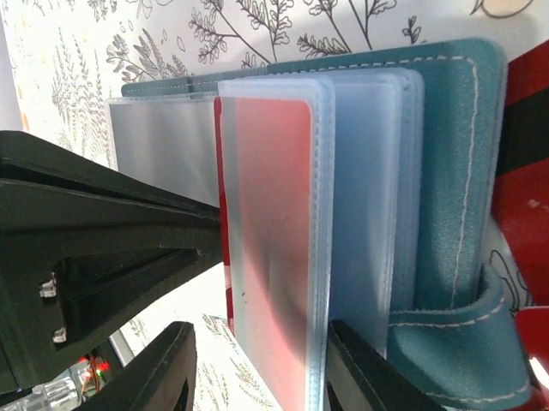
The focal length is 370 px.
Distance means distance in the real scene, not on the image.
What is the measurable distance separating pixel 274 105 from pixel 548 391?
0.08 meters

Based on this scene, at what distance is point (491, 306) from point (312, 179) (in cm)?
4.1

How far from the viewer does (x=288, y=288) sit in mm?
94

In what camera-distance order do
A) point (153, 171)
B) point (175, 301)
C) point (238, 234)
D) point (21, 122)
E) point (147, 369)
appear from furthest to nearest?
point (21, 122) → point (175, 301) → point (153, 171) → point (238, 234) → point (147, 369)

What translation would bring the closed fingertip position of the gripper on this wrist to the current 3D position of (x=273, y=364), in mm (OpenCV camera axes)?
(3, 13, 14)

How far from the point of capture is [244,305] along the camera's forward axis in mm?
123

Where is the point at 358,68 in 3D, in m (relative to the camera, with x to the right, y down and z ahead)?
(0.019, -0.031, 0.085)

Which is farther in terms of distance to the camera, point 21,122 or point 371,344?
point 21,122

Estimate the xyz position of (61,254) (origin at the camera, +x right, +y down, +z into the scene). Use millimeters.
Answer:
(-56, 13, 92)

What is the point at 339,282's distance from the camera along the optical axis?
8.6 cm

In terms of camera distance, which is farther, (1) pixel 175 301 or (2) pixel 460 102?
(1) pixel 175 301

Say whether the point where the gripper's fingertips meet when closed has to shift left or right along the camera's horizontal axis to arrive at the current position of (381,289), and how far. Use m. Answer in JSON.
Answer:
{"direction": "right", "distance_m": 0.026}

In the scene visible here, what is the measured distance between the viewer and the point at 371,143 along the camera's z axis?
0.242 ft

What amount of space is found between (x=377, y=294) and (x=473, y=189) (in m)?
0.03

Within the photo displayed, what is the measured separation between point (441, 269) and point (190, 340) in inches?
2.33

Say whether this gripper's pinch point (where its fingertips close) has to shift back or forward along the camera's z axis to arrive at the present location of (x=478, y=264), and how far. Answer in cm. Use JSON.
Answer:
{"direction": "back", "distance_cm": 2.1}

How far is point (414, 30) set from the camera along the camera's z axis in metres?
0.08

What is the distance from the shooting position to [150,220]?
0.11 metres

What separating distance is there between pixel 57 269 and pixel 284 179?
0.248ft

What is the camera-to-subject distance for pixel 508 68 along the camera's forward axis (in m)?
0.07

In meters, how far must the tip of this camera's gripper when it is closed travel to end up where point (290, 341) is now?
0.008

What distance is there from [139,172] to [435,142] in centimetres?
13.4

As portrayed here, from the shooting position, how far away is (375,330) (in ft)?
0.27

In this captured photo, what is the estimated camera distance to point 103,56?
0.20m

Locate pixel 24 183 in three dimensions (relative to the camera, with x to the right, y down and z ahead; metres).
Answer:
(-0.065, -0.006, 0.092)

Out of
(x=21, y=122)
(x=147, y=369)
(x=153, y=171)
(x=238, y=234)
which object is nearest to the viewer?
(x=147, y=369)
